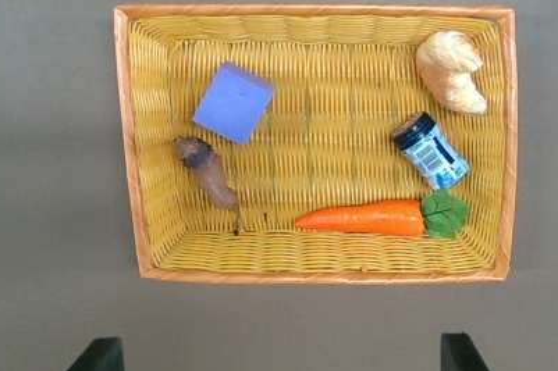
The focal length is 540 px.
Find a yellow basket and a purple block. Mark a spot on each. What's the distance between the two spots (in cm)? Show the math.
Yellow basket: pixel (340, 67), depth ≈ 59.0 cm
Purple block: pixel (238, 96), depth ≈ 53.5 cm
Gap across the image ≈ 10.9 cm
Depth gap = 59.0 − 53.5 = 5.5 cm
Straight-line distance = √(gap across the image² + depth gap²) = √(10.9² + 5.5²) = 12.2 cm
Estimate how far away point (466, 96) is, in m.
0.541
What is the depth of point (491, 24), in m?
0.532
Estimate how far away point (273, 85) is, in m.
0.554
